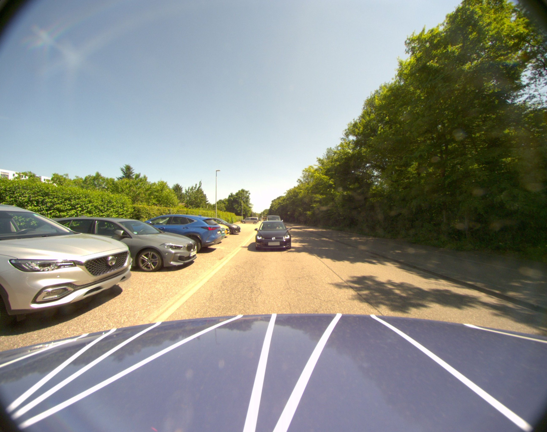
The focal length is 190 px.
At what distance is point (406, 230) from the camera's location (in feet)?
48.8

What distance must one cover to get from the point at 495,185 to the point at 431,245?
4537 mm

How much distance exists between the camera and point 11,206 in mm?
6122

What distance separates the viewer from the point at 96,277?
9.95ft

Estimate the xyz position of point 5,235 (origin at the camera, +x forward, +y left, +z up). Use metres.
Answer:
(3.75, 5.25, -0.34)

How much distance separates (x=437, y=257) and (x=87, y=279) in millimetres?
12208

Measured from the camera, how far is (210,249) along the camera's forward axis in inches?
329

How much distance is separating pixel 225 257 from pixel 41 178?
4366 cm

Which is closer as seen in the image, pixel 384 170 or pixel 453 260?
pixel 453 260

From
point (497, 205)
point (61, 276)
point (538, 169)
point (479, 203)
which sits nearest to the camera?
point (61, 276)

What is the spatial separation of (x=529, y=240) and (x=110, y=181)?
24.7 metres

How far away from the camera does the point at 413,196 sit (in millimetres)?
13295

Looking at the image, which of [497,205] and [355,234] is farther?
[355,234]

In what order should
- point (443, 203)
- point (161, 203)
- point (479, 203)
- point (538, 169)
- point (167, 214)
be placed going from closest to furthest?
point (538, 169) → point (479, 203) → point (443, 203) → point (167, 214) → point (161, 203)

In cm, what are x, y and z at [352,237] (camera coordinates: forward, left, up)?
(1851, -749, -184)

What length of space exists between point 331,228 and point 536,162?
2244 cm

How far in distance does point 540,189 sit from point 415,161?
4.46 metres

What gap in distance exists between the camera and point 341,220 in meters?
27.9

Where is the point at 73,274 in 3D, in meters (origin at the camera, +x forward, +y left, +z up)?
(2.69, 2.82, -0.79)

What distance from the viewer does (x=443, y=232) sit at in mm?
11824

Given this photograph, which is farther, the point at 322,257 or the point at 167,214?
the point at 167,214

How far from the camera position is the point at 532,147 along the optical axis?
7172mm

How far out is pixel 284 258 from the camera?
8307 millimetres
